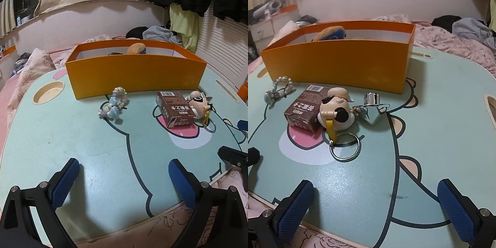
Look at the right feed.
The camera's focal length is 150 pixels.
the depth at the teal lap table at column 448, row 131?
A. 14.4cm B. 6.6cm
A. 14.4cm
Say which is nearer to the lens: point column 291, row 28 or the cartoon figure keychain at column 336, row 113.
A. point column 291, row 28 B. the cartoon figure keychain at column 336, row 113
B. the cartoon figure keychain at column 336, row 113
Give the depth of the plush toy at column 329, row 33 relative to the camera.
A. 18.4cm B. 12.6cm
A. 18.4cm
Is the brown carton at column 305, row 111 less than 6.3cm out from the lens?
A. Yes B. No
B. No
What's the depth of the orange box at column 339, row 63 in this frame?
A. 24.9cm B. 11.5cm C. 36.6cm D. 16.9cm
D. 16.9cm
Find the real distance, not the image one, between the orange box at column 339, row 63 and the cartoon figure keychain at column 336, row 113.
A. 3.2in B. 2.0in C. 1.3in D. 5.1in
A. 3.2in
